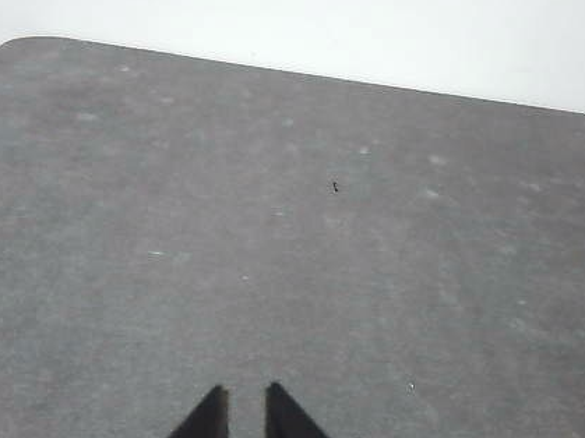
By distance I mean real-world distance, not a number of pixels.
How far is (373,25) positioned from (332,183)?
0.29m

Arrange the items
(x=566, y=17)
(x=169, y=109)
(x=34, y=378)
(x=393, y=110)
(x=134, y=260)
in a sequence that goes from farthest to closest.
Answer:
1. (x=566, y=17)
2. (x=393, y=110)
3. (x=169, y=109)
4. (x=134, y=260)
5. (x=34, y=378)

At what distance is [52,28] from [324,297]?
19.94 inches

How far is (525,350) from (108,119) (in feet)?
1.22

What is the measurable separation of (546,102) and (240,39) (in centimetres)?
35.6

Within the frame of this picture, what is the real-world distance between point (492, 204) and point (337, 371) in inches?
9.98

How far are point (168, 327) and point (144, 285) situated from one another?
38 millimetres

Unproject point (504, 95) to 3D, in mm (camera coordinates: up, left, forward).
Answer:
(140, -241, 755)

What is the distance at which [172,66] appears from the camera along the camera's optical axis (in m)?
0.69

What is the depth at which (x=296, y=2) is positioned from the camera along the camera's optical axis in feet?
2.29

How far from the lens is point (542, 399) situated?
0.32m

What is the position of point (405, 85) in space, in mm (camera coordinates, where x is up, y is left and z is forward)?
(152, -128, 746)

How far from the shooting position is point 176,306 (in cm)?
33.2

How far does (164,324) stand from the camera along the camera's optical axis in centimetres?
31.8

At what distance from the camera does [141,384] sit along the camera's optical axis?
279 mm

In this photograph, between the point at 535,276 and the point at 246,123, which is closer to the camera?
the point at 535,276

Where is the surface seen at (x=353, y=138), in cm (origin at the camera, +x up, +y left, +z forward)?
(7.2, -5.5, 58.2)

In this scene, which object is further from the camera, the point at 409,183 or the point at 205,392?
the point at 409,183

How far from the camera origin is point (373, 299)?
0.37m

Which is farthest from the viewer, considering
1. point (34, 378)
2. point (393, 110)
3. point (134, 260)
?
point (393, 110)

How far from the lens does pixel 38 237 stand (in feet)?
1.20

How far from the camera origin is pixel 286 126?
0.58m

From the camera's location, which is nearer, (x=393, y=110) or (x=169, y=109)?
(x=169, y=109)
